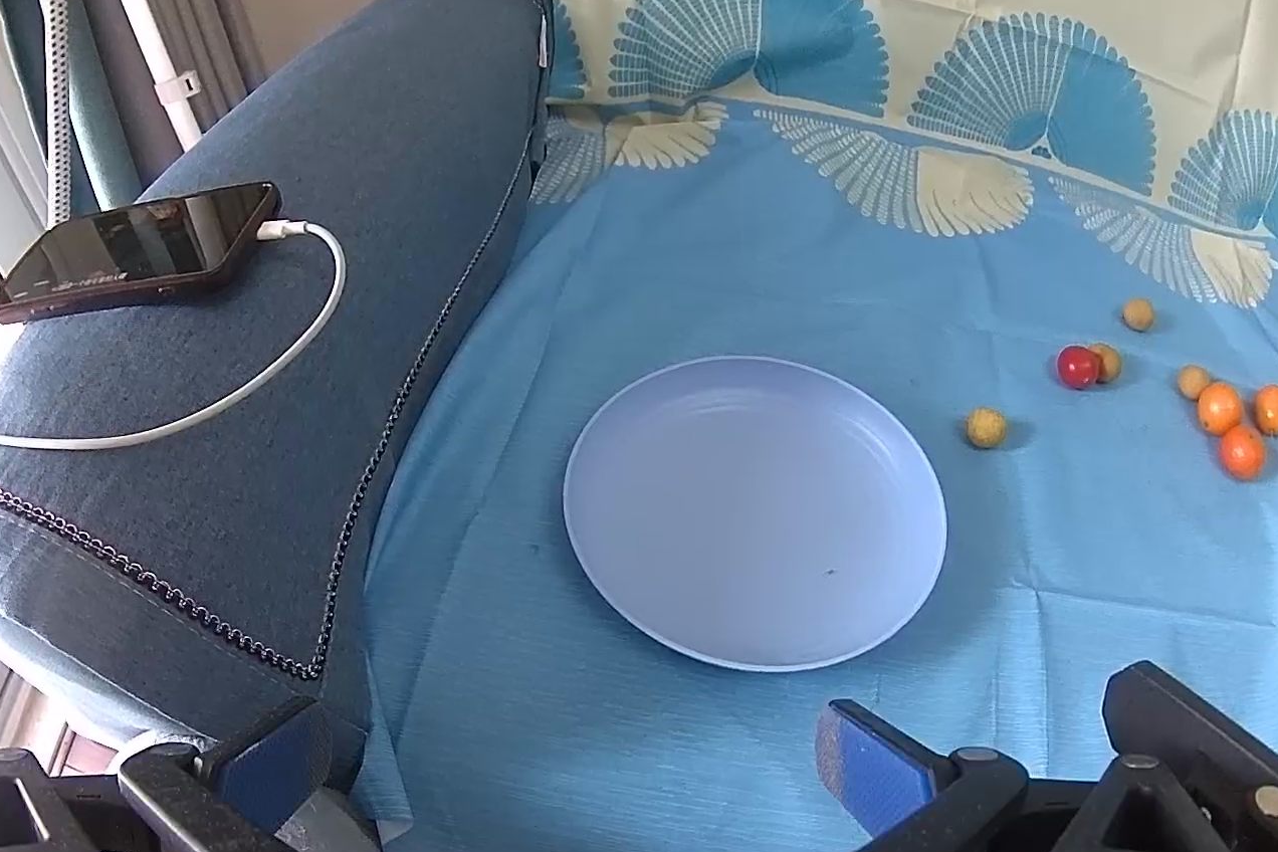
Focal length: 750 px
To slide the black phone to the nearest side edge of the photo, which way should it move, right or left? left
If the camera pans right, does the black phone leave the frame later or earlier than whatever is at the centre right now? earlier
